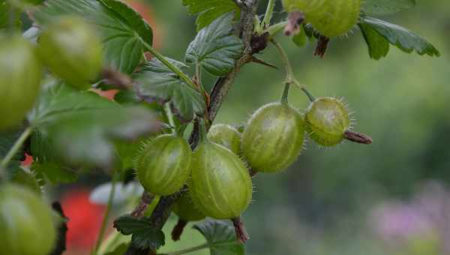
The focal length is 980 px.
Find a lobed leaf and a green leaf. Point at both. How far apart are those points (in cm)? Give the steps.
Lobed leaf: at (393, 38), depth ≈ 26.9 cm
Green leaf: at (85, 126), depth ≈ 18.3 cm
Offset in the image plane ≈ 7.6 cm
Depth offset = 26.9 − 18.3 = 8.6 cm
Distance = √(offset in the image plane² + depth offset²) = √(7.6² + 8.6²) = 11.5 cm
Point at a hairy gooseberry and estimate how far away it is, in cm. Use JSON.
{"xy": [219, 181], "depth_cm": 23.9}
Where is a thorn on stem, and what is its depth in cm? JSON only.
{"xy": [262, 62], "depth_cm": 25.1}
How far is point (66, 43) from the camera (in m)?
0.177
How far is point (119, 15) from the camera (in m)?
0.243
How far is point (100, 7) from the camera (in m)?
0.237
